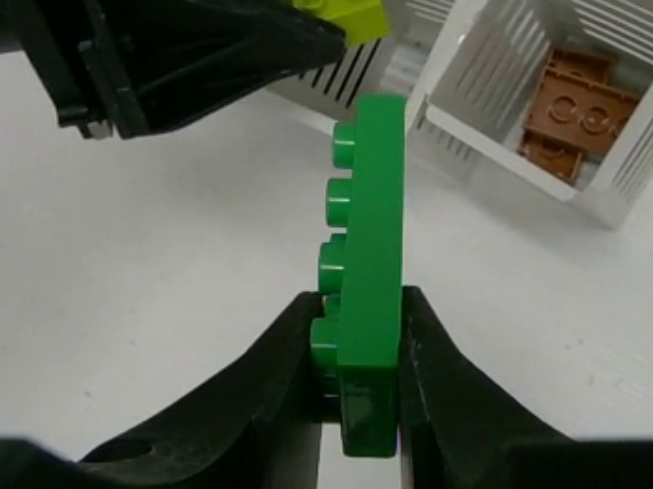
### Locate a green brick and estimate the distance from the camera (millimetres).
(369, 213), 130 mm

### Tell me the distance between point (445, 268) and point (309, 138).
About 116 mm.

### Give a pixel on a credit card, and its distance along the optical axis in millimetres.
No credit card visible.

